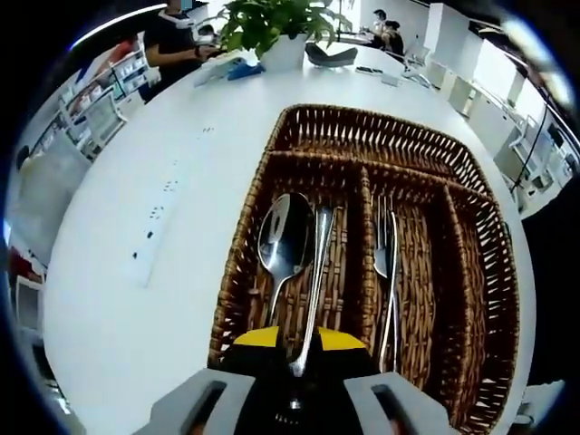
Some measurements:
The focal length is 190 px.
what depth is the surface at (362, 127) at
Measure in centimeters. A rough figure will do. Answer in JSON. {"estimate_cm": 20}
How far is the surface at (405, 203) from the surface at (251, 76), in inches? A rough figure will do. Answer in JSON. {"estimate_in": 22}
